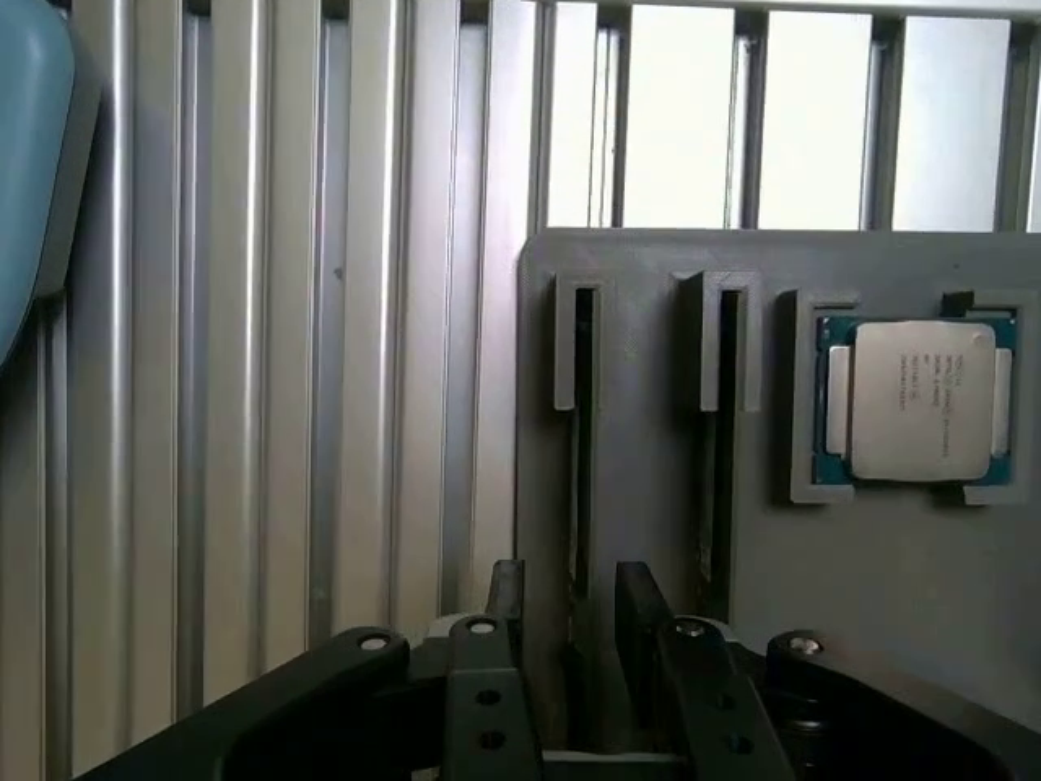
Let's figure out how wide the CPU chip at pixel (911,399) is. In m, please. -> about 0.049 m
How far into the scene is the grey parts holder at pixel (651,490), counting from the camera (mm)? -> about 183 mm
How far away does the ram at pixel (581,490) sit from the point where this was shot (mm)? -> about 178 mm
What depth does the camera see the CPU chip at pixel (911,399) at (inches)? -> about 6.6 in
